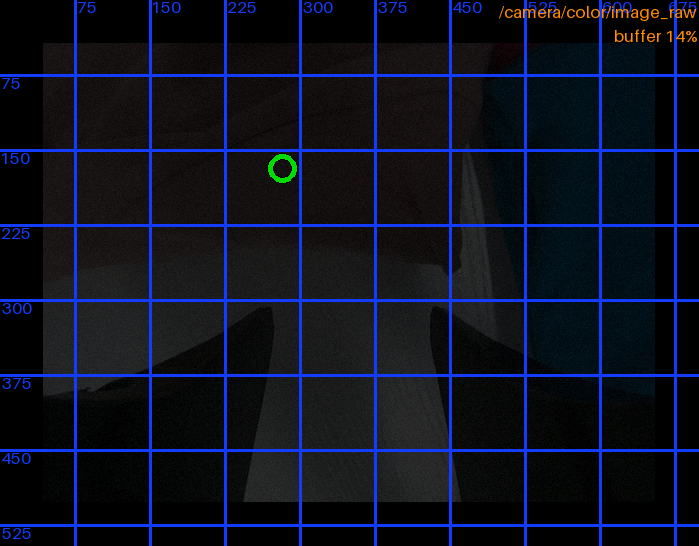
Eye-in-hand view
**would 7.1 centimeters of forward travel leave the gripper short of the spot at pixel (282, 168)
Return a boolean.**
False

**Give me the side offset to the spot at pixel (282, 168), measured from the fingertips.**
2.4 centimeters to the left

